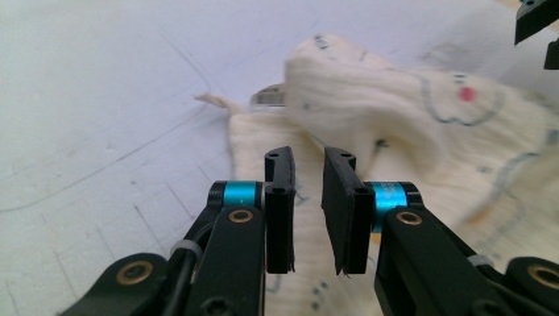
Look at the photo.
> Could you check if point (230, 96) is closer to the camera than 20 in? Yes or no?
Yes.
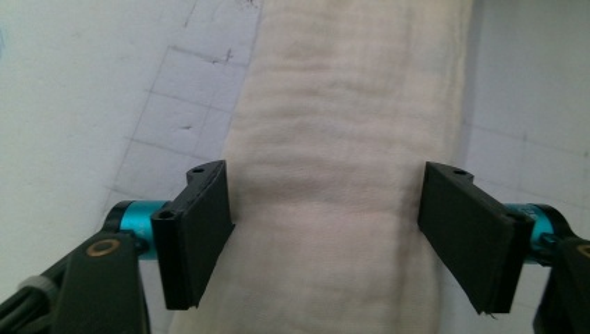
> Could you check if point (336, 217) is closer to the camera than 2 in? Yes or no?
No.
